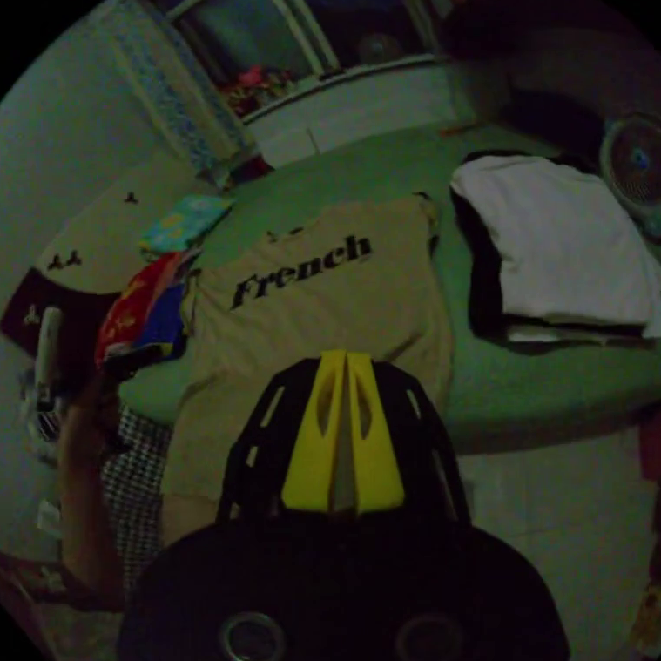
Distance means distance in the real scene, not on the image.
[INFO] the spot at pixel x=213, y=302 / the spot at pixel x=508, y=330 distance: 77.3 cm
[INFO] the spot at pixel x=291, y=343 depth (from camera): 51.3 cm
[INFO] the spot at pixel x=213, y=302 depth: 74.4 cm
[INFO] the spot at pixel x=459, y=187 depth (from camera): 40.4 cm
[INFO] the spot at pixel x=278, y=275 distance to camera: 68.1 cm
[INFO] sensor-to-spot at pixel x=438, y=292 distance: 42.1 cm
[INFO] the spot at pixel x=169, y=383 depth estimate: 66.3 cm
